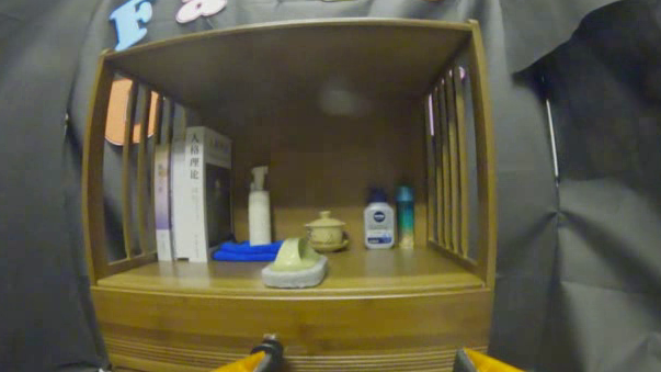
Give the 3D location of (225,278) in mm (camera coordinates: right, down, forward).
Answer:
(-150, 143, 463)

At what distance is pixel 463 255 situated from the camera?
47.8cm

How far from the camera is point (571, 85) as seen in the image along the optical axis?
83.9cm

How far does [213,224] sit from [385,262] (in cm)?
32.4

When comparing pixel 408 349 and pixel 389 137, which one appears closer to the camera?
pixel 408 349

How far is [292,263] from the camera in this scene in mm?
412

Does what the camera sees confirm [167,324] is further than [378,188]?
No

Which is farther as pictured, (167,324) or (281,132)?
(281,132)

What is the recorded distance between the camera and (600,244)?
2.307ft

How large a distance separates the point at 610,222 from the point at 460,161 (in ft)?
1.88

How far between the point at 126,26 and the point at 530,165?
1.67m

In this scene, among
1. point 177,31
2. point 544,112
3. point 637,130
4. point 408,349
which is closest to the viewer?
point 408,349

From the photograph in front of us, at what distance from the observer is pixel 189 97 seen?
0.68m

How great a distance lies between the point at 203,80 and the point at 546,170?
958 mm

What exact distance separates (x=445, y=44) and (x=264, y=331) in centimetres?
50.6

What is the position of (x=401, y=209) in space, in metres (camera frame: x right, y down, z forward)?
(0.145, 0.053, 0.713)

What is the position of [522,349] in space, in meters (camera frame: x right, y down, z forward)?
(0.582, 0.568, 0.854)

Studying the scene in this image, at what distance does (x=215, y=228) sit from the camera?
0.64 m

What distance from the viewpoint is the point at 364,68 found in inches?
22.73

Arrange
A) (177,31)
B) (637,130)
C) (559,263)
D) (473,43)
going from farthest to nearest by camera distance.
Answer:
1. (177,31)
2. (559,263)
3. (637,130)
4. (473,43)

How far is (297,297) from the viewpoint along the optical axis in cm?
38.6

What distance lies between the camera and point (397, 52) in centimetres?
50.0

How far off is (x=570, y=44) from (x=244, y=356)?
119.7cm
